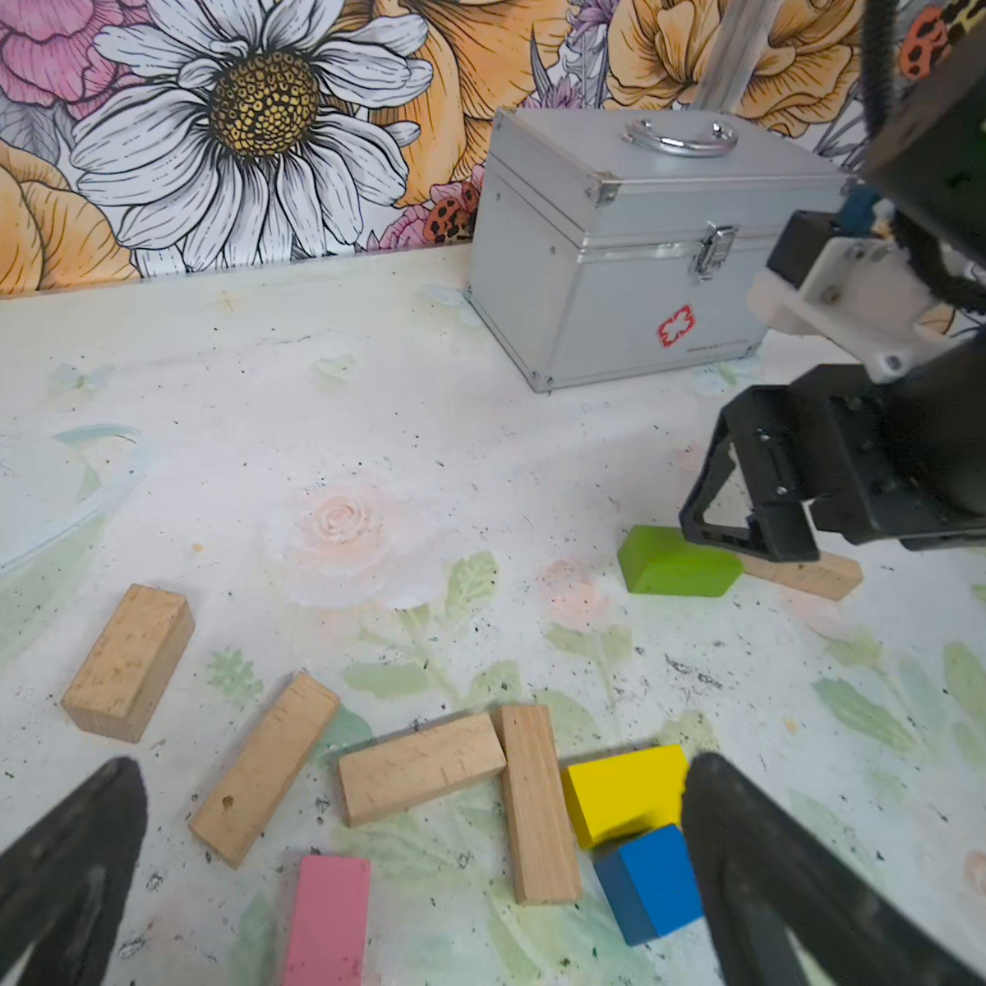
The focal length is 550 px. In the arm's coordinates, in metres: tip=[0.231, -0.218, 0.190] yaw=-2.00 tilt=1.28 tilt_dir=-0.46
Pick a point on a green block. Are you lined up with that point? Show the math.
Green block: pixel (672, 564)
Where the gripper would land if lowered straight down: (363, 960)
Gap right in the image ≈ 0.171 m
Gap up in the image ≈ 0.170 m
Image right, in the arm's axes = (cos(yaw), sin(yaw)) = (cos(-2.00), sin(-2.00)) = (-0.416, -0.909)
Image up, in the arm's axes = (-sin(yaw), cos(yaw)) = (0.909, -0.416)
Move = gap right × image right + gap up × image up = 0.171 × (-0.416, -0.909) + 0.170 × (0.909, -0.416) = (0.083, -0.226) m
New position = tip + move = (0.231, -0.218) + (0.083, -0.226) = (0.314, -0.444) m
Length of the move = √(0.083² + (-0.226)²) = 0.241 m
Lined up (within 0.02 m)? 0.241 ≥ 0.02, so no
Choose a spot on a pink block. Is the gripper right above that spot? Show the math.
Pink block: pixel (327, 923)
Where the gripper would land if lowered straight down: (363, 960)
Gap right in the image ≈ -0.014 m
Gap up in the image ≈ 0.011 m
Image right, in the arm's axes = (cos(yaw), sin(yaw)) = (cos(-2.00), sin(-2.00)) = (-0.416, -0.909)
Image up, in the arm's axes = (-sin(yaw), cos(yaw)) = (0.909, -0.416)
Move = gap right × image right + gap up × image up = -0.014 × (-0.416, -0.909) + 0.011 × (0.909, -0.416) = (0.016, 0.008) m
New position = tip + move = (0.231, -0.218) + (0.016, 0.008) = (0.247, -0.210) m
Length of the move = √(0.016² + 0.008²) = 0.018 m
Lined up (within 0.02 m)? 0.018 < 0.02, so yes
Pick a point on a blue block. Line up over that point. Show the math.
Blue block: pixel (651, 880)
Where the gripper would land if lowered straight down: (363, 960)
Gap right in the image ≈ 0.112 m
Gap up in the image ≈ 0.022 m
Image right, in the arm's axes = (cos(yaw), sin(yaw)) = (cos(-2.00), sin(-2.00)) = (-0.416, -0.909)
Image up, in the arm's axes = (-sin(yaw), cos(yaw)) = (0.909, -0.416)
Move = gap right × image right + gap up × image up = 0.112 × (-0.416, -0.909) + 0.022 × (0.909, -0.416) = (-0.027, -0.111) m
New position = tip + move = (0.231, -0.218) + (-0.027, -0.111) = (0.204, -0.329) m
Length of the move = √((-0.027)² + (-0.111)²) = 0.114 m
Lined up before moving (within 0.02 m)? 0.114 ≥ 0.02, so no
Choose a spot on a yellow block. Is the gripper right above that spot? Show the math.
Yellow block: pixel (620, 790)
Where the gripper would land if lowered straight down: (363, 960)
Gap right in the image ≈ 0.113 m
Gap up in the image ≈ 0.057 m
Image right, in the arm's axes = (cos(yaw), sin(yaw)) = (cos(-2.00), sin(-2.00)) = (-0.416, -0.909)
Image up, in the arm's axes = (-sin(yaw), cos(yaw)) = (0.909, -0.416)
Move = gap right × image right + gap up × image up = 0.113 × (-0.416, -0.909) + 0.057 × (0.909, -0.416) = (0.005, -0.126) m
New position = tip + move = (0.231, -0.218) + (0.005, -0.126) = (0.236, -0.344) m
Length of the move = √(0.005² + (-0.126)²) = 0.126 m
Lined up (within 0.02 m)? 0.126 ≥ 0.02, so no
